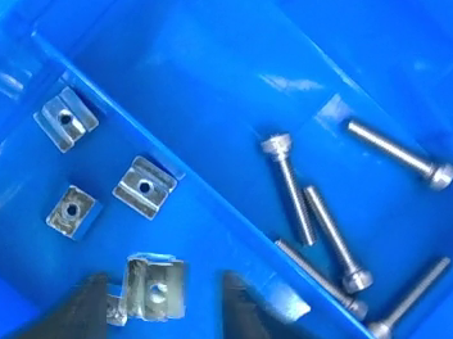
The little square silver nut at pixel <73, 206> never gets reached by a sideways scan starting at the image centre if the scan goes which way, right or left? Answer: right
Interpolating halfway from the little square silver nut at pixel <73, 206> toward the screw at pixel <439, 173>, is the new point to the left or right of where you started? Answer: right
